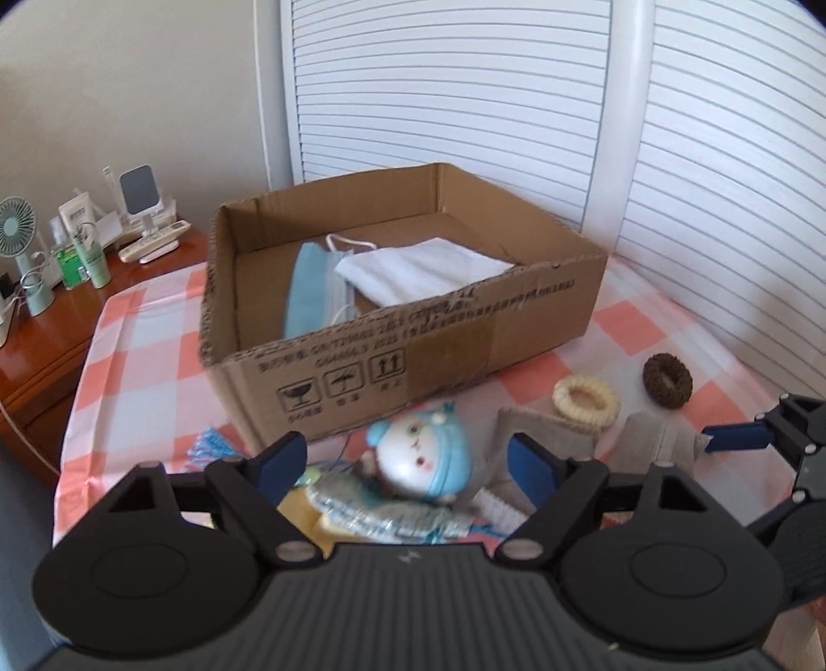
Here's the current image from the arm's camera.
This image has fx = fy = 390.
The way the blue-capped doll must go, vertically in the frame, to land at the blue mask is up.
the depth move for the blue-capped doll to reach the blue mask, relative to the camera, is farther
